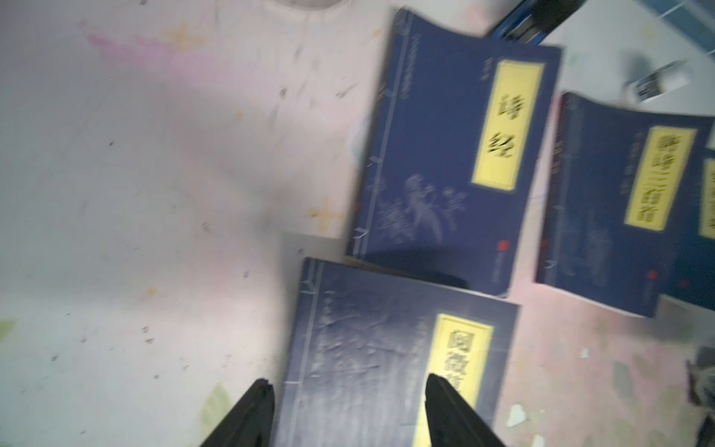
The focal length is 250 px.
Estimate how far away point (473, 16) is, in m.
0.227
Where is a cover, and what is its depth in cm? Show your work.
Location: (467, 90)
Edge pixels: (372, 135), (533, 171)
Size in the image = sqrt((533 - 372)^2 + (171 - 135)^2) = 165 px
Real size ≈ 12.6 cm
Distance from the camera = focal length * real size / size in the image = 250 * 12.6 / 165 = 19.1 cm
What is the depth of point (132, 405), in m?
0.141
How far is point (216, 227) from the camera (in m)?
0.158
